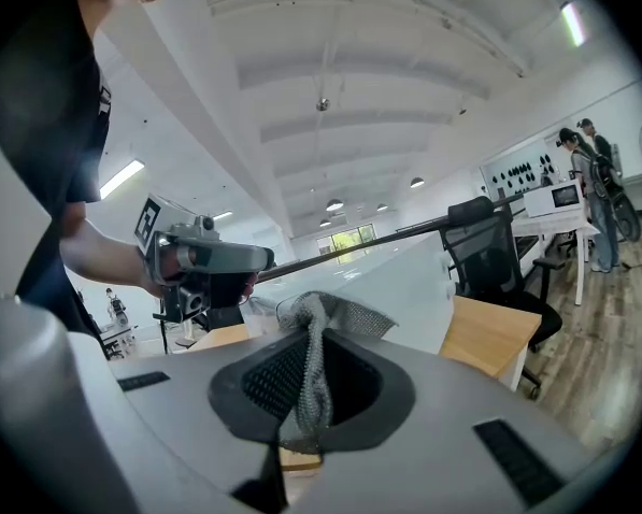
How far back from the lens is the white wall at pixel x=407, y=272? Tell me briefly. Approximately 23 cm.
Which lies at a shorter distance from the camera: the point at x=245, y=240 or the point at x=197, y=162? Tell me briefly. The point at x=197, y=162, I think.
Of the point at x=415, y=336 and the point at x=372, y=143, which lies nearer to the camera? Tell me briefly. Pretty sure it's the point at x=415, y=336.
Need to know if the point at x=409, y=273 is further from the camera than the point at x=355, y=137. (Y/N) N
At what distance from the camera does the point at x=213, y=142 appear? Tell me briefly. It's roughly 102 cm from the lens.
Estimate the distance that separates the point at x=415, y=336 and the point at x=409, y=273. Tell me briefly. I'd say 10 cm.
